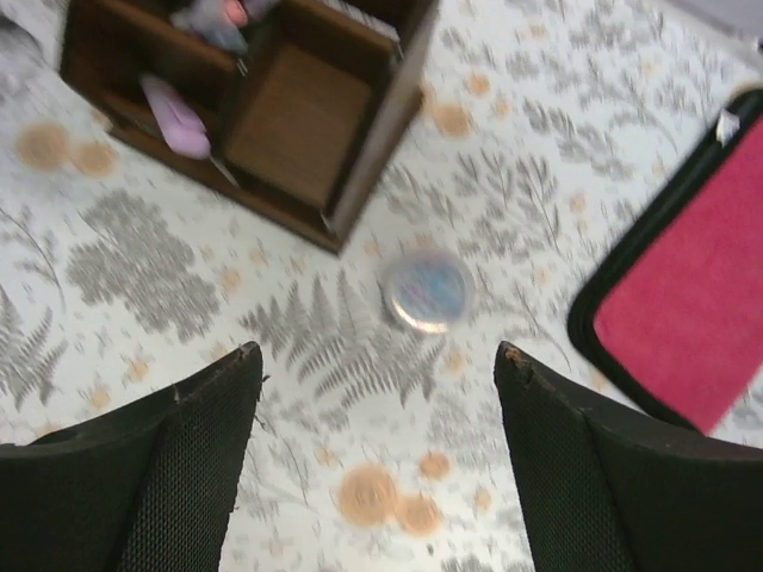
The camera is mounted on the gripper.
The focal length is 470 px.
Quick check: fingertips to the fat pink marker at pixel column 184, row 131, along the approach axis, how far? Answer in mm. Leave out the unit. 153
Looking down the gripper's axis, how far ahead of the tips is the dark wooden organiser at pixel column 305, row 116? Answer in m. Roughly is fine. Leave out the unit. 0.18
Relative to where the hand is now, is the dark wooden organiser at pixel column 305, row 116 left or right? left
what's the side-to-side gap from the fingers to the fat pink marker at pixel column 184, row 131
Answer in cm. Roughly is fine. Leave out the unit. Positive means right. -11
